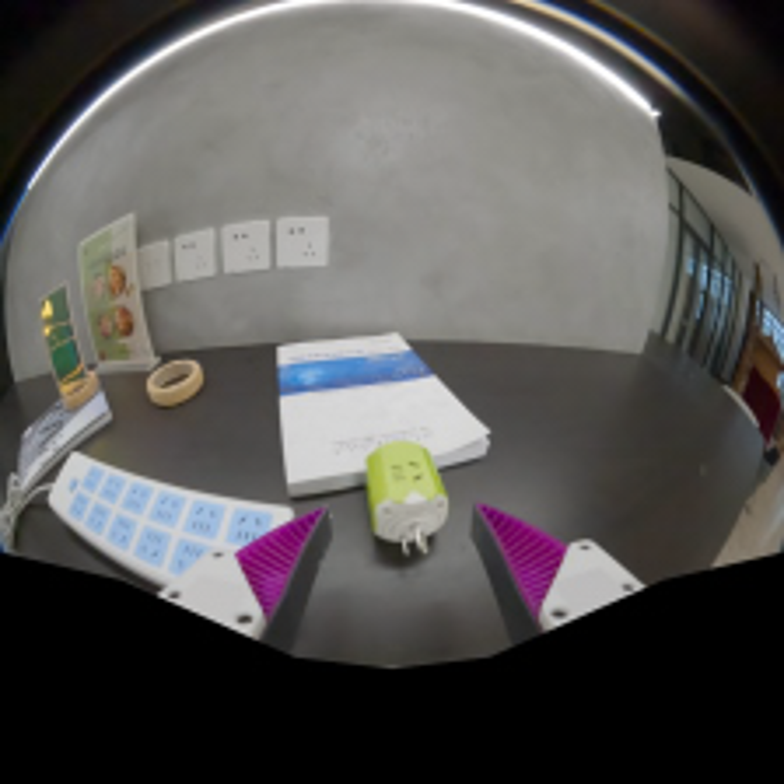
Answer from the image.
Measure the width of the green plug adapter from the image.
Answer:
Looks like 5.2 centimeters.
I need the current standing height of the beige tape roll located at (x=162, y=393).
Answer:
It stands 2.5 centimeters high.
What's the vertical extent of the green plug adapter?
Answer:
It stands 5.6 centimeters high.
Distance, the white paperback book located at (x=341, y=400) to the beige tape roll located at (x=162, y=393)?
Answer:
Approximately 27.6 centimeters.
